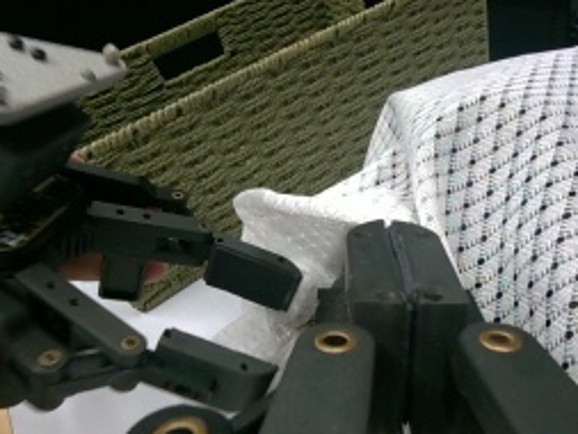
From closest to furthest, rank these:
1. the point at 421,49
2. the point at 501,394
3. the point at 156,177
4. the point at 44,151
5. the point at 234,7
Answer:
the point at 501,394 → the point at 44,151 → the point at 156,177 → the point at 421,49 → the point at 234,7

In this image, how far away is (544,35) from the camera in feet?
4.710

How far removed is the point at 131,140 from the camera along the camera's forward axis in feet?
1.035

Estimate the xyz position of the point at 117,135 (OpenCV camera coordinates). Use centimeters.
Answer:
(-10.1, -4.8, 31.0)

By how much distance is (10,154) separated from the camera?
0.490ft

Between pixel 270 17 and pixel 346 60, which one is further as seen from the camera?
pixel 270 17

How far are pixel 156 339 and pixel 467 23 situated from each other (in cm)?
36.0

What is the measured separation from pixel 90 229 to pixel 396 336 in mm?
154

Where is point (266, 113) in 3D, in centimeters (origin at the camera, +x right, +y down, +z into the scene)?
(-1.5, -7.3, 35.6)

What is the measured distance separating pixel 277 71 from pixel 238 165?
0.231ft

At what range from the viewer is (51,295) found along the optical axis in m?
0.164

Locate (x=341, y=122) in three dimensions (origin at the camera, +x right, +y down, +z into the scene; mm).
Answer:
(42, -74, 391)

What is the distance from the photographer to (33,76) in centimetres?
15.3

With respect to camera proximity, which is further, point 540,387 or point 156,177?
point 156,177

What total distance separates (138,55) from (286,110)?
25.4 centimetres

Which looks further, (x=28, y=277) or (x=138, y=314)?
(x=138, y=314)

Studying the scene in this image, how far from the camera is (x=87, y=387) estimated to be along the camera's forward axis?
158mm

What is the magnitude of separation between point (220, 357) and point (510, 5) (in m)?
1.636

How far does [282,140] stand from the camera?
0.369 metres

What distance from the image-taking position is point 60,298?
0.540 ft

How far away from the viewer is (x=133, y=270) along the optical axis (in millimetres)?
220

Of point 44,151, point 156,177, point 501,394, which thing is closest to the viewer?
point 501,394

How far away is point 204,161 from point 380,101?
0.155 m
